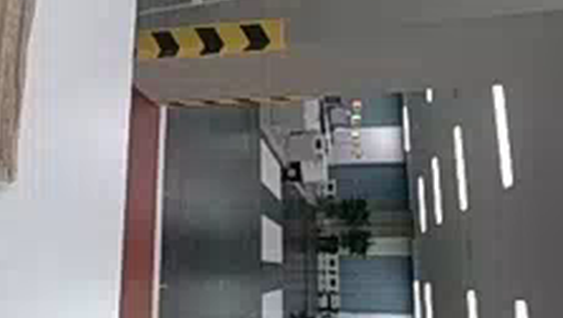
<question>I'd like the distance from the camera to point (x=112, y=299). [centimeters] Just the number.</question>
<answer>51.1</answer>
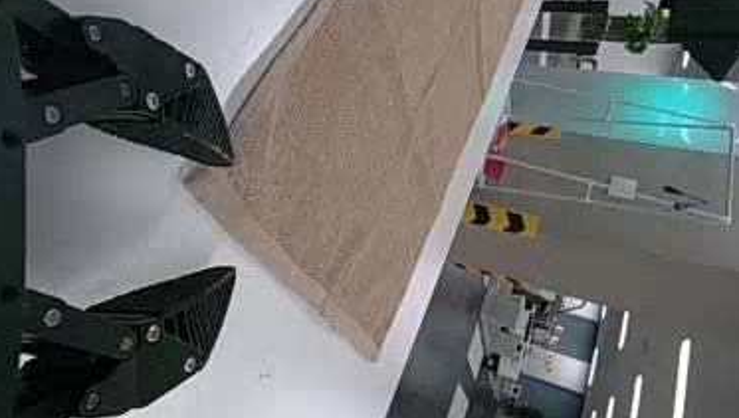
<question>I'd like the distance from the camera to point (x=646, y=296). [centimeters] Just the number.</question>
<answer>233.2</answer>
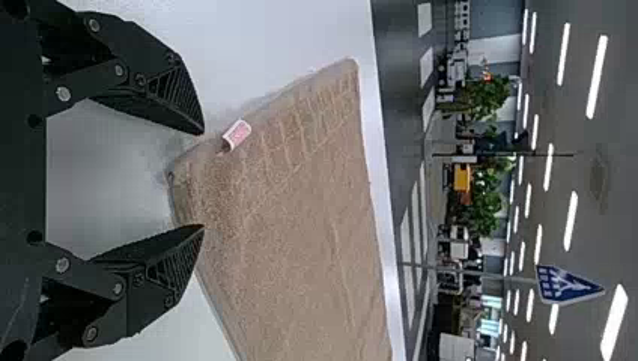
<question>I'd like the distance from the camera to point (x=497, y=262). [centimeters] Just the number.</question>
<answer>1335.4</answer>
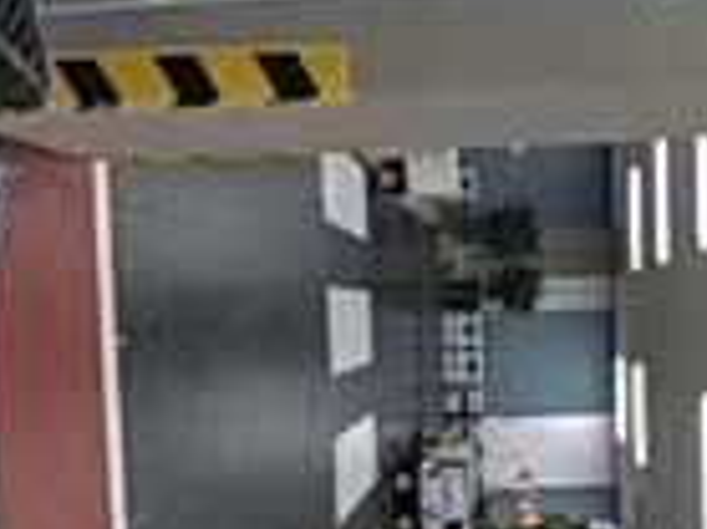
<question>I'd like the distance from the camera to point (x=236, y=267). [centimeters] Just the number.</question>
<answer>463.8</answer>
